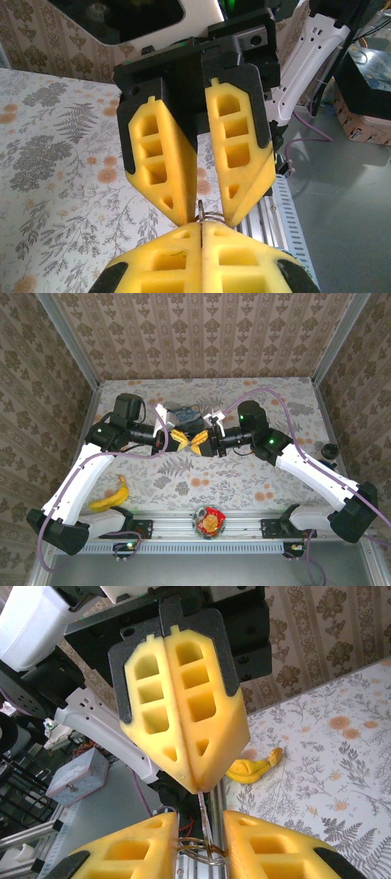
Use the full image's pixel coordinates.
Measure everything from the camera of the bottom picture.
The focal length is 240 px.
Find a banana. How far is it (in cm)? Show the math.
Pixel: (253, 766)
Edge pixels: (227, 776), (280, 760)
Apparent span = √((280 - 227)² + (776 - 760)²) = 55 px
Physical span ≈ 11.3 cm
Distance from the camera = focal length · physical span / apparent span = 240 · 11.3 / 55 = 49.3 cm
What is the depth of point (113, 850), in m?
0.07
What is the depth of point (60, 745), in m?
1.26
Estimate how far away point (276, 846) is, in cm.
7.2
